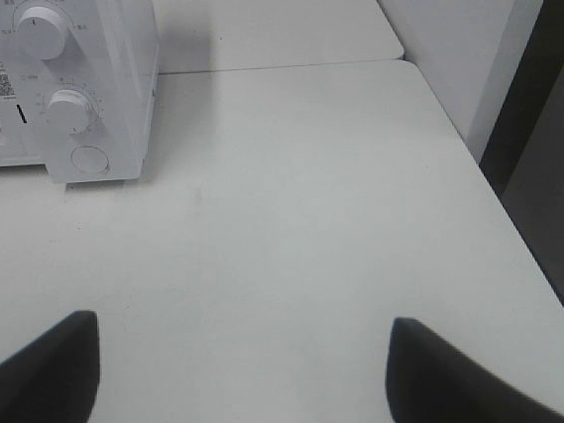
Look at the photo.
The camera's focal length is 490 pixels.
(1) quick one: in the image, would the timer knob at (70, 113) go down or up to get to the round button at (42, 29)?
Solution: Up
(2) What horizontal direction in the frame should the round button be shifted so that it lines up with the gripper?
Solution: Right
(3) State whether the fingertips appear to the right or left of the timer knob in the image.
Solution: Right
